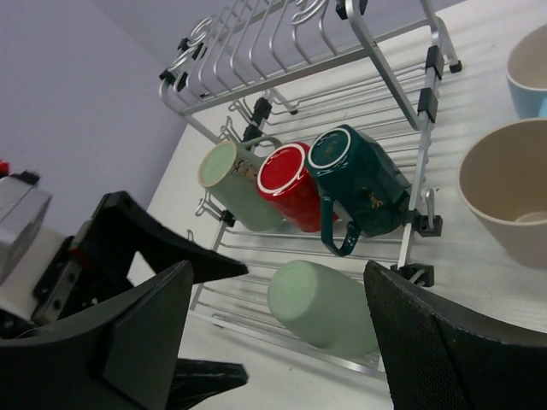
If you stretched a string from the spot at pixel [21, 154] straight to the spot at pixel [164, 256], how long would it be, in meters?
0.666 meters
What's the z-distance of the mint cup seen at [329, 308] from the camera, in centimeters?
26.6 centimeters
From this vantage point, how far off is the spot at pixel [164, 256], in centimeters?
27.0 centimeters
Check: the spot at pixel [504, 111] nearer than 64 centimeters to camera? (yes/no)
yes
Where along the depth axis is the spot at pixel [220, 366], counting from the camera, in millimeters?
210 millimeters
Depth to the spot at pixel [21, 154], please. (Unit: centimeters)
71.9 centimeters
